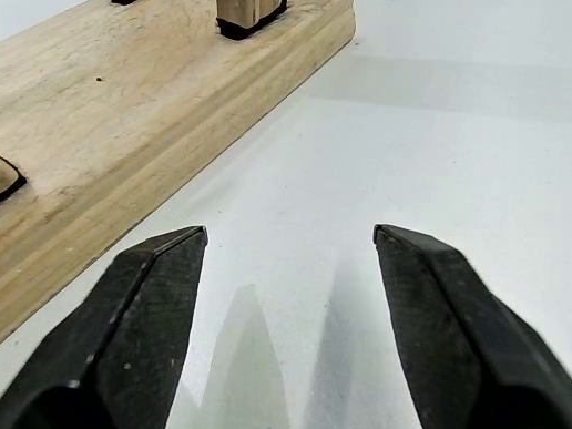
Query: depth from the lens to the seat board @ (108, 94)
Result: ~15.2cm
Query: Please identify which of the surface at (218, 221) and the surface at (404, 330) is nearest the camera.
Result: the surface at (404, 330)
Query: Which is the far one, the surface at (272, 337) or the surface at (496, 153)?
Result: the surface at (496, 153)
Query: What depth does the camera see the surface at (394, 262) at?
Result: ~8.9cm
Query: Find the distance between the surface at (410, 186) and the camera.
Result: ~13.2cm
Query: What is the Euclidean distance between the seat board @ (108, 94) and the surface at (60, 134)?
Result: ~2.9cm
